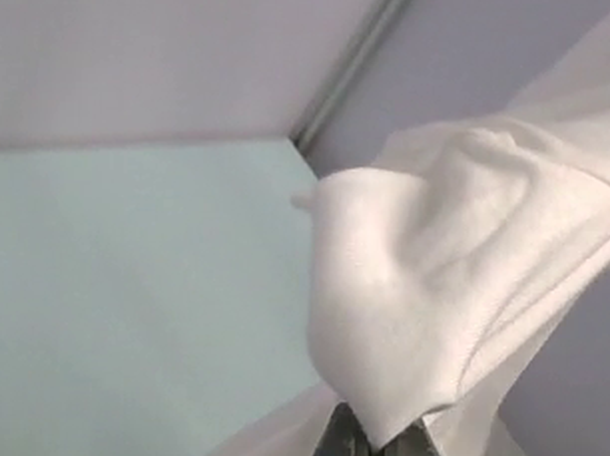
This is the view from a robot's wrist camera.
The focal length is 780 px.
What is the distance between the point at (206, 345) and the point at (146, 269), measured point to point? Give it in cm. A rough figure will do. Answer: 11cm
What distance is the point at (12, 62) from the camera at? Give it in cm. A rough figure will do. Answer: 82cm
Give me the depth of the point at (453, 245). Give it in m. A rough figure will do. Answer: 0.16m
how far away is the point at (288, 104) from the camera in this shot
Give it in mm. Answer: 1130mm
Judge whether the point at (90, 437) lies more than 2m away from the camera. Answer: no
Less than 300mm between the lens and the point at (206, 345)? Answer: no
